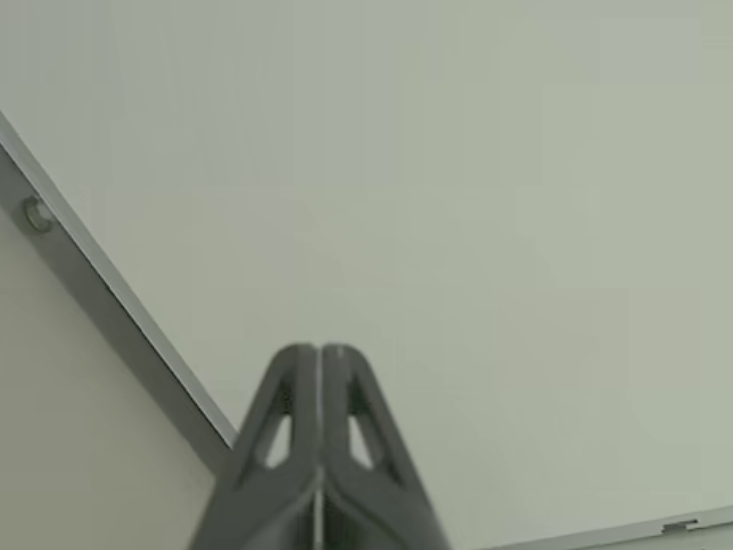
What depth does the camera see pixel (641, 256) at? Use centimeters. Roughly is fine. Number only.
66

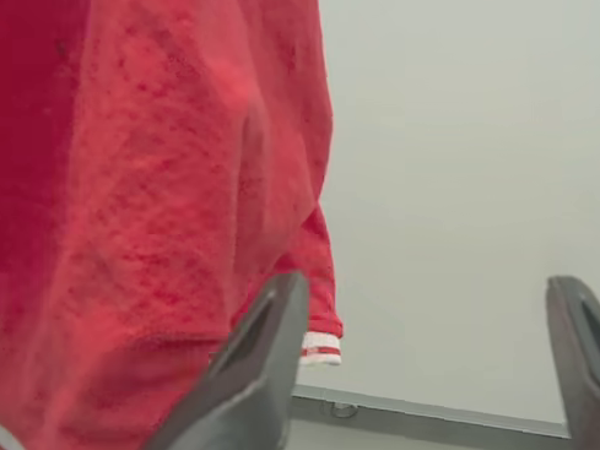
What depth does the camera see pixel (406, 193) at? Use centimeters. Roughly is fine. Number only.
67

